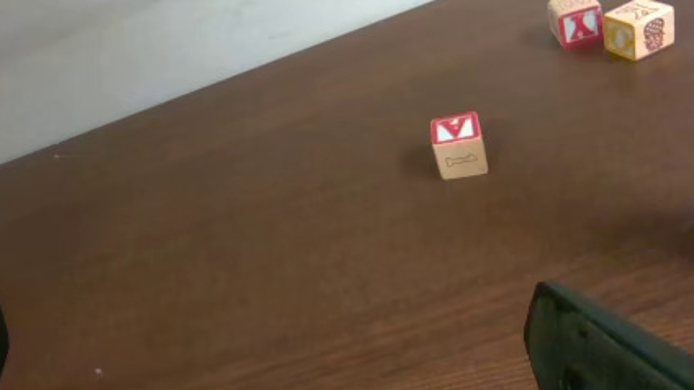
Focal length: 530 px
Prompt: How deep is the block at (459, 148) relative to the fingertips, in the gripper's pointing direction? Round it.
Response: In the gripper's forward direction, the gap from the tips to the block at (459, 148) measures 23 cm.

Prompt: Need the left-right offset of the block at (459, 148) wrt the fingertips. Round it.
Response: The lateral move that lines the hand up with the block at (459, 148) is 12 cm right.

